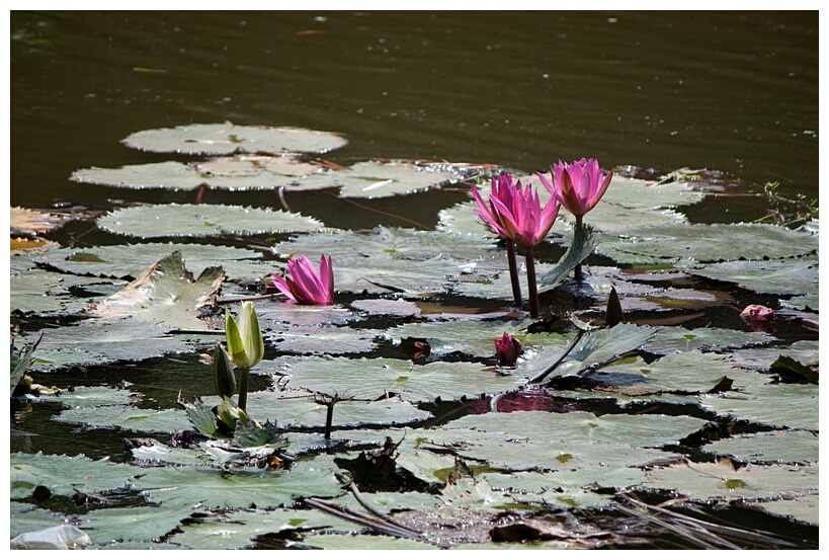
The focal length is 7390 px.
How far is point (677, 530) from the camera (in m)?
9.619
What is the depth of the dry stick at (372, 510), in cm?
963.9
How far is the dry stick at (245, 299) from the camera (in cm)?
1026.0
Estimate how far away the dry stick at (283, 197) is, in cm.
1088.4
